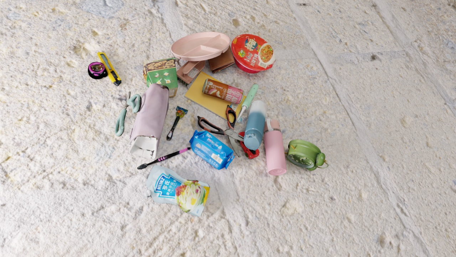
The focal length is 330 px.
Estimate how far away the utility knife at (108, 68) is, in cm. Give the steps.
Opposite edges: (98, 52), (118, 85)
Real span across the view ~ 13.5 cm
Span in pixels = sqrt((118 - 98)**2 + (85 - 52)**2) = 39 px
Distance from the camera = focal length * real span / span in pixels = 330 * 13.5 / 39 = 114.2 cm
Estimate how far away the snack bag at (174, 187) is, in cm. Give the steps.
Opposite edges: (146, 180), (206, 201)
Real span across the view ~ 19.1 cm
Span in pixels = sqrt((206 - 146)**2 + (201 - 180)**2) = 64 px
Distance from the camera = focal length * real span / span in pixels = 330 * 19.1 / 64 = 98.5 cm
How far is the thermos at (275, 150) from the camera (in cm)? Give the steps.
Opposite edges: (271, 119), (277, 175)
Real span across the view ~ 20.0 cm
Span in pixels = sqrt((277 - 271)**2 + (175 - 119)**2) = 56 px
Distance from the camera = focal length * real span / span in pixels = 330 * 20.0 / 56 = 117.9 cm
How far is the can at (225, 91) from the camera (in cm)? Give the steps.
Opposite edges: (203, 85), (242, 98)
Real span across the view ~ 15.1 cm
Span in pixels = sqrt((242 - 203)**2 + (98 - 85)**2) = 41 px
Distance from the camera = focal length * real span / span in pixels = 330 * 15.1 / 41 = 121.5 cm
